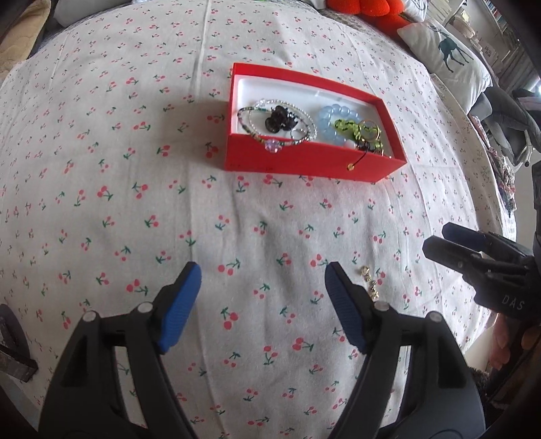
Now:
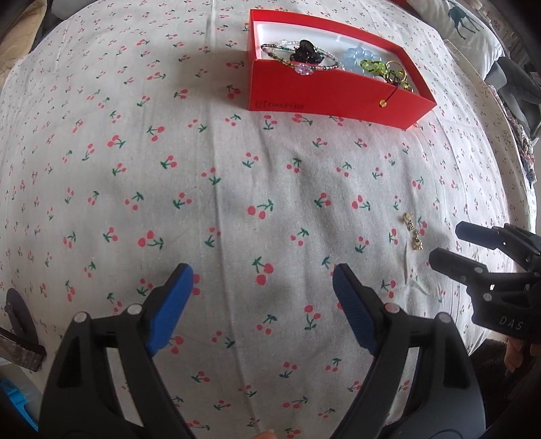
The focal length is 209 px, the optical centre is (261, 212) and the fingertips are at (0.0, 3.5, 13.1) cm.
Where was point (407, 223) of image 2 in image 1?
[364, 275]
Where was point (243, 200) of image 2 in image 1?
[214, 259]
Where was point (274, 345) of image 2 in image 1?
[238, 375]
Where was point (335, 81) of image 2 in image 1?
[304, 152]
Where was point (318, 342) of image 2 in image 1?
[275, 374]
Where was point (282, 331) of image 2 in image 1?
[245, 365]
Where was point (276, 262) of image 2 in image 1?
[241, 311]
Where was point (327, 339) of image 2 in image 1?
[283, 373]
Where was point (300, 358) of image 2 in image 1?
[260, 386]
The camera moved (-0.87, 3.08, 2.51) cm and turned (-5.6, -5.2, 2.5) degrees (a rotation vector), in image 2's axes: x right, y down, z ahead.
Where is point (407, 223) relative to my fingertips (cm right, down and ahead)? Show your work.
Match in image 1: (364, 275)
Lens distortion: too large to triangulate
Depth by eye ≈ 15.1 cm
Right of the camera ≈ 12.9 cm
Down from the camera ≈ 0.9 cm
Offset = (right, down, depth) − fingertips = (12.9, 0.9, 15.1) − (0.0, 3.5, 13.1) = (12.9, -2.6, 2.0) cm
If I closed now, would that point be between the fingertips? no
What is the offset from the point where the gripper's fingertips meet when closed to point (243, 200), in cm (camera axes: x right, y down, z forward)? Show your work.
Match in image 1: (214, 259)
Lens distortion: small
Corrected for the turn = (214, 259) rotated by (5.6, 5.2, -2.5) degrees = (236, 239)
Shift in y = 239 − 200 = 39 px
Pixels from centre = 239 − 212 = 27 px
Depth = (focal length × move down − pixels from centre × move ahead) / shift = (209 × 3.08 − 27 × 2.51) / 39 = (643.72 − 67.77) / 39 = 575.95 / 39 = 14.8 cm
Right of the camera = (x − centre x) × depth / focal length = (243 − 261) × 14.8 / 209 = -1.3 cm
Down from the camera = (y − centre y) × depth / focal length = (200 − 212) × 14.8 / 209 = -0.8 cm
Offset = (right, down, depth) − fingertips = (-1.3, -0.8, 14.8) − (0.0, 3.5, 13.1) = (-1.3, -4.3, 1.7) cm
If I closed now, would that point be between the fingertips? no
